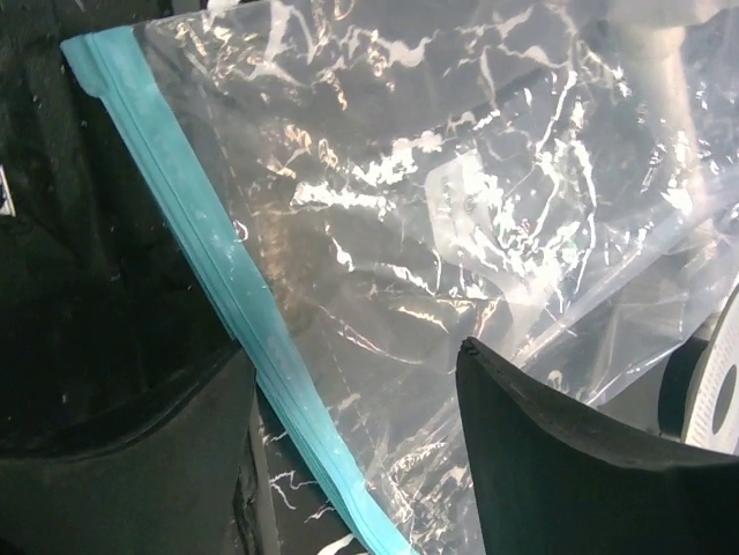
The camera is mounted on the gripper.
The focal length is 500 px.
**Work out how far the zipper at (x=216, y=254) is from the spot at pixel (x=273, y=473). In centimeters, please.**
9.6

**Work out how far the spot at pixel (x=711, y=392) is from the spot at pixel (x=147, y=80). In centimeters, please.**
38.6

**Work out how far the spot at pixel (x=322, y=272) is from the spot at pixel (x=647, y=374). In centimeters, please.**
26.7

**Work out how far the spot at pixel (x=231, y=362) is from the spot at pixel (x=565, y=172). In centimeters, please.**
22.8

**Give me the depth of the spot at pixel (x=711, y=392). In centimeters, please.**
34.2

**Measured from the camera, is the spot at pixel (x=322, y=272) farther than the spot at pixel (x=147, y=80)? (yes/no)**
yes

